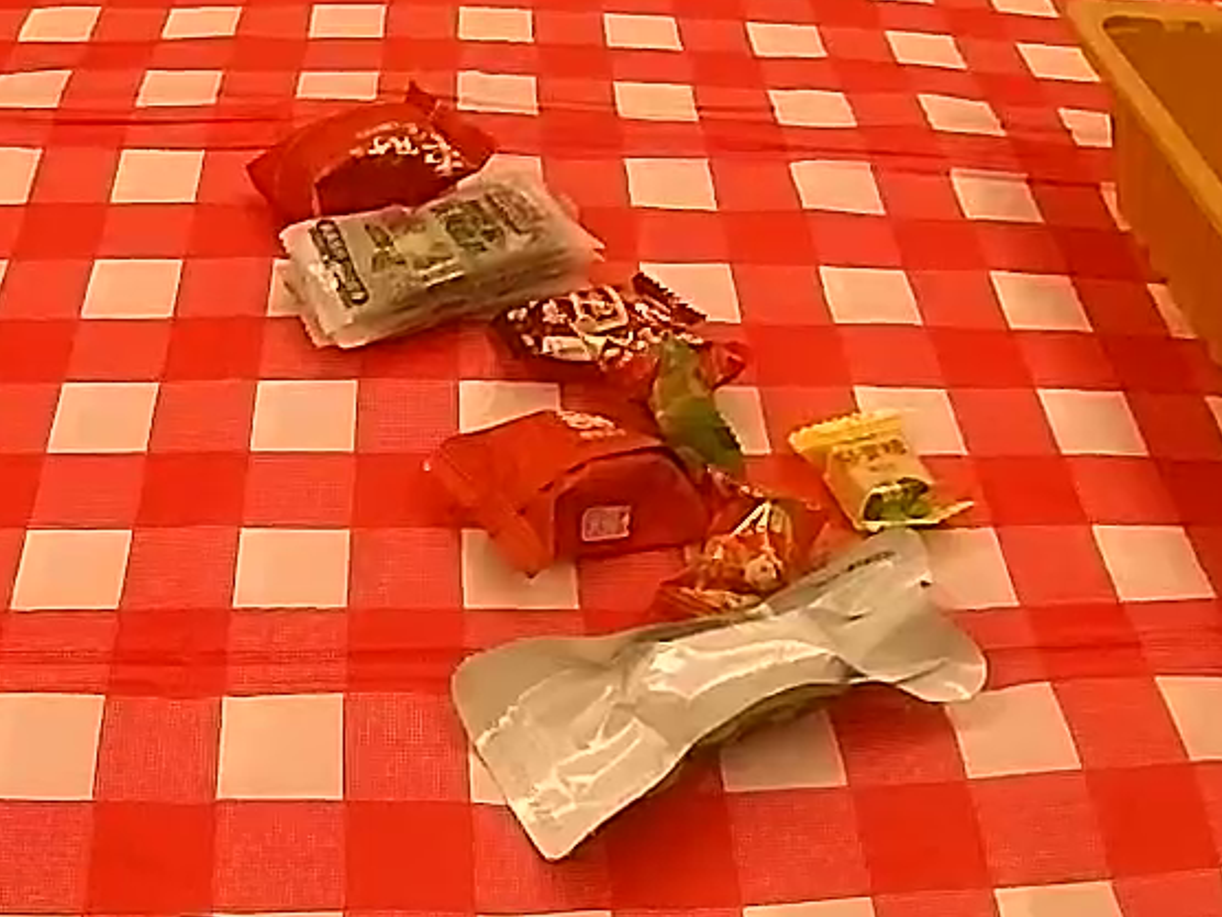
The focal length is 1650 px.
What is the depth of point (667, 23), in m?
0.59
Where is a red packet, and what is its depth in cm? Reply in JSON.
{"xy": [561, 480], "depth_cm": 37.8}
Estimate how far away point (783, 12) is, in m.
0.61
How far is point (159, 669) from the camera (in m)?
0.35
